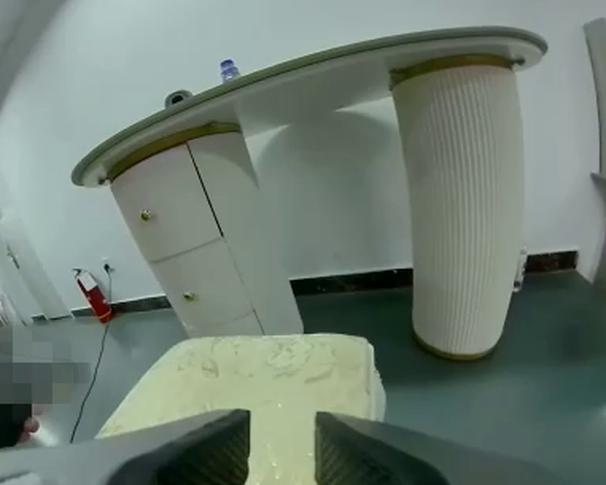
camera-nearest of the spot at pixel (161, 333) and the spot at pixel (128, 384)	the spot at pixel (128, 384)
depth reading for the spot at pixel (419, 333)	0.700 m
straight-line distance the spot at pixel (161, 333) to the spot at pixel (81, 204)	1.064 m
Euclidean distance the spot at pixel (419, 333) to the spot at pixel (128, 384)	1.392 m
depth at the spot at pixel (392, 263)	1.030 m
